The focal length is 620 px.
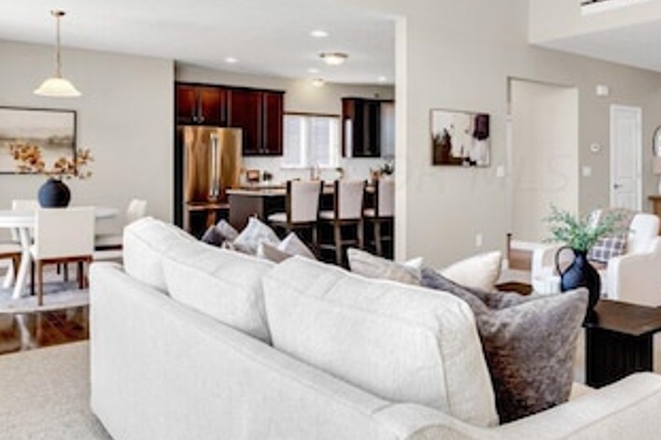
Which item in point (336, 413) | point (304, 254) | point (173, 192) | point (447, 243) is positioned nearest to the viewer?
point (336, 413)

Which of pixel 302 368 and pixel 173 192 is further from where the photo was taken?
pixel 173 192

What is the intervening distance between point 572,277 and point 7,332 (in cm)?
388

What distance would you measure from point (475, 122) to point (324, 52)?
95.1 inches

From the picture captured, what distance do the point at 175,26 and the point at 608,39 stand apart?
185 inches

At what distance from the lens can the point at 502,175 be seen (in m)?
6.79

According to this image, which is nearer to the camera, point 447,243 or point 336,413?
point 336,413

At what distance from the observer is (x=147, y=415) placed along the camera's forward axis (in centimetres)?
234

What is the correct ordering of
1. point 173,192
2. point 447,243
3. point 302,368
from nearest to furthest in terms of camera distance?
point 302,368 → point 447,243 → point 173,192

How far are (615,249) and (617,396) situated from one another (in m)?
3.34

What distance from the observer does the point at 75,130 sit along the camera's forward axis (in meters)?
8.30

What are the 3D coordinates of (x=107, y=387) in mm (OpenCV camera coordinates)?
(-889, 681, 2836)

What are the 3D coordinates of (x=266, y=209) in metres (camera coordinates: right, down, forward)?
(-0.74, -0.16, 8.05)

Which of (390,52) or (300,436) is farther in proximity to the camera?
(390,52)

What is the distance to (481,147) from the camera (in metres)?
6.48

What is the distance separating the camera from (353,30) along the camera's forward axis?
6447 mm

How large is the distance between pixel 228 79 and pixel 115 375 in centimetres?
775

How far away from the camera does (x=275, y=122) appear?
33.7ft

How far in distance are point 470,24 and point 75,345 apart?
15.0ft

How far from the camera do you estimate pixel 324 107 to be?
1089 centimetres

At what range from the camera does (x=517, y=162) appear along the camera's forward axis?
27.7ft

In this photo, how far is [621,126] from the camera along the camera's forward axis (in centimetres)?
818

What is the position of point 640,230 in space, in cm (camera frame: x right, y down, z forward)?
(242, 9, 453)
